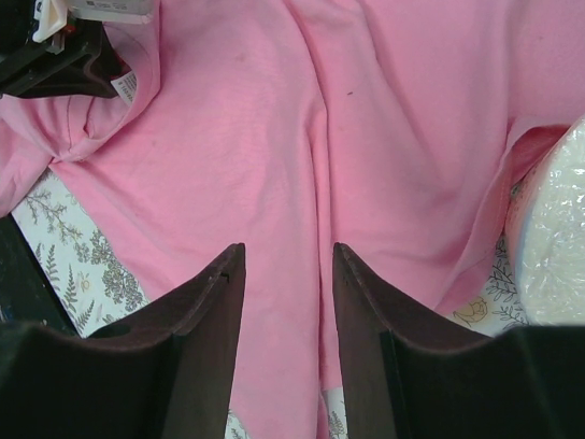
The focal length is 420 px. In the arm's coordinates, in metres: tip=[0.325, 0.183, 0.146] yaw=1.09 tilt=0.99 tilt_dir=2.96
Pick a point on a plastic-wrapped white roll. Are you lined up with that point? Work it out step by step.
Plastic-wrapped white roll: at (572, 214)
Where the gripper would land if it went straight down: (375, 239)
Offset right in the image ≈ 0.090 m
Offset up in the image ≈ 0.013 m
Image right, in the arm's axes = (cos(yaw), sin(yaw)) = (cos(1.09), sin(1.09)) = (0.462, 0.887)
Image up, in the arm's axes = (-sin(yaw), cos(yaw)) = (-0.887, 0.462)
Move = offset right × image right + offset up × image up = 0.090 × (0.462, 0.887) + 0.013 × (-0.887, 0.462) = (0.030, 0.086) m
New position = tip + move = (0.325, 0.183) + (0.030, 0.086) = (0.355, 0.269) m
Length of the move = √(0.030² + 0.086²) = 0.091 m
Lined up (within 0.02 m)? 0.091 ≥ 0.02, so no
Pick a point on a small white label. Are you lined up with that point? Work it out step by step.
Small white label: at (125, 85)
Where the gripper would land if it went straight down: (375, 239)
Offset right in the image ≈ -0.183 m
Offset up in the image ≈ 0.115 m
Image right, in the arm's axes = (cos(yaw), sin(yaw)) = (cos(1.09), sin(1.09)) = (0.462, 0.887)
Image up, in the arm's axes = (-sin(yaw), cos(yaw)) = (-0.887, 0.462)
Move = offset right × image right + offset up × image up = -0.183 × (0.462, 0.887) + 0.115 × (-0.887, 0.462) = (-0.187, -0.109) m
New position = tip + move = (0.325, 0.183) + (-0.187, -0.109) = (0.138, 0.074) m
Length of the move = √((-0.187)² + (-0.109)²) = 0.216 m
Lined up (within 0.02 m)? 0.216 ≥ 0.02, so no
